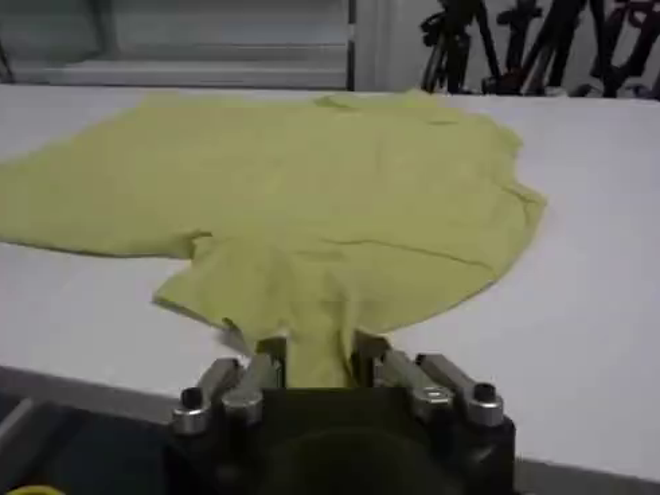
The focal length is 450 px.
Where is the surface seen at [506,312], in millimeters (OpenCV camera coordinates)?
(93, 35, 239)

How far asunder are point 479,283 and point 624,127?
1.076 ft

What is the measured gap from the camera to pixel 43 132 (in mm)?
474

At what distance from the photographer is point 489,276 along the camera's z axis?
0.261 meters

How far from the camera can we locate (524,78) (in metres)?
1.165

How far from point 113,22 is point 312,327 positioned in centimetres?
164.0

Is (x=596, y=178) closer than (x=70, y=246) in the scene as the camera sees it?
No

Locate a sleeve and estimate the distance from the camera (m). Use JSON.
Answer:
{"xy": [241, 289], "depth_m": 0.250}

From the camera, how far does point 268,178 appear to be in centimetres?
37.6

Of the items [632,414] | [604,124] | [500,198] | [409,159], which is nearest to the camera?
[632,414]

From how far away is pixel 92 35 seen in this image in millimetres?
1335

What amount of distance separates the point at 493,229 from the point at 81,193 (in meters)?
0.318

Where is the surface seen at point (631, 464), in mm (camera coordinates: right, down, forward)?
(114, 82, 170)

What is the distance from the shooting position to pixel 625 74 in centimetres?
119.8

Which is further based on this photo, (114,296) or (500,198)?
(500,198)

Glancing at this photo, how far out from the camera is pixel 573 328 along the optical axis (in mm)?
230

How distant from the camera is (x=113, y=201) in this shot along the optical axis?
34.1 centimetres

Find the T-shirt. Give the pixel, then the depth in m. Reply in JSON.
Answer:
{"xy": [281, 202], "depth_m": 0.338}

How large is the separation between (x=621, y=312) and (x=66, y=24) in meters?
1.651
